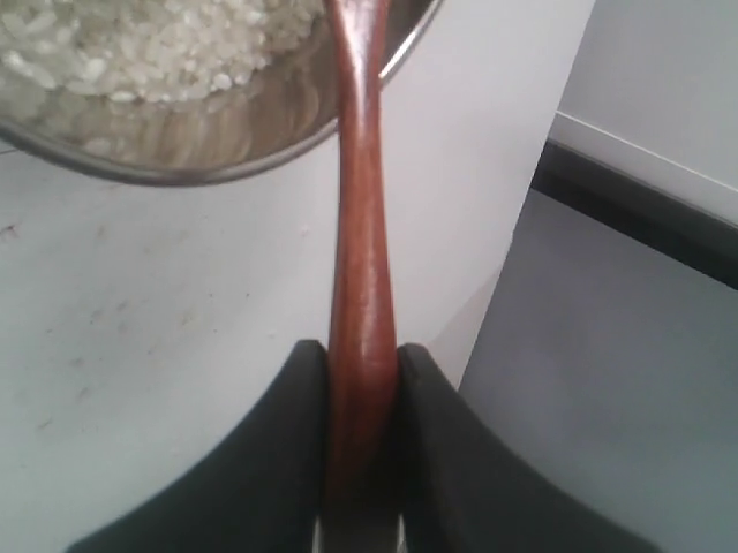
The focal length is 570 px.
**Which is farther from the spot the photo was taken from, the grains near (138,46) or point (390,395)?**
It's the grains near (138,46).

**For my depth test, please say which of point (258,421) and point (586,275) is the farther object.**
Point (586,275) is further.

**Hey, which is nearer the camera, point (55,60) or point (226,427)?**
Looks like point (55,60).

